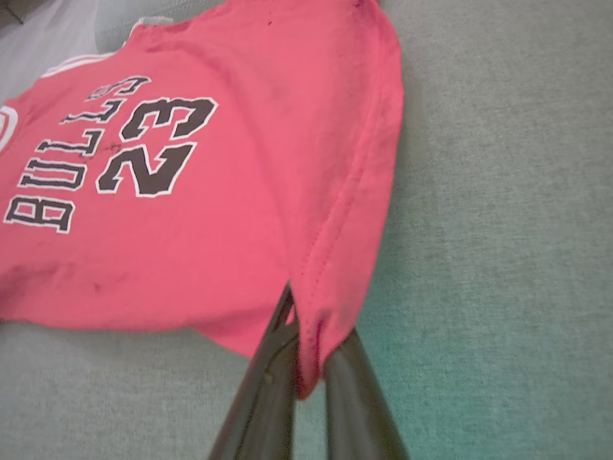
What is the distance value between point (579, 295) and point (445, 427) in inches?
3.23

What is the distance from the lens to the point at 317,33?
24.4 centimetres

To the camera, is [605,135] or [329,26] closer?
[605,135]

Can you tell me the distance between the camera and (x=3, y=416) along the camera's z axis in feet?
0.657

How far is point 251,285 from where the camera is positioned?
152mm

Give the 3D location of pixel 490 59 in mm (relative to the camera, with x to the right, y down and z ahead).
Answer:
(119, -110, 209)

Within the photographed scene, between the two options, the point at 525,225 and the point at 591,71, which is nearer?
the point at 525,225

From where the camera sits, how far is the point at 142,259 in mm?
186

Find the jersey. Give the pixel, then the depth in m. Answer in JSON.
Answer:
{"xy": [184, 191], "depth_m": 0.205}

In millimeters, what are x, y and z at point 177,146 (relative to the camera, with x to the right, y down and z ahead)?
(-91, -58, 226)

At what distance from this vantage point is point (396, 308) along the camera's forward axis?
0.153 m

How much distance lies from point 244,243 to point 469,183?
124mm

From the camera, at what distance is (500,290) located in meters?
0.143

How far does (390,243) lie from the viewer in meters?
0.168

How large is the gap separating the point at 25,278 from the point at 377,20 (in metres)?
0.303

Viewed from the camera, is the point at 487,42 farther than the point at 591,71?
Yes

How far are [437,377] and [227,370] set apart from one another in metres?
0.106

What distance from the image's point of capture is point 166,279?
174mm
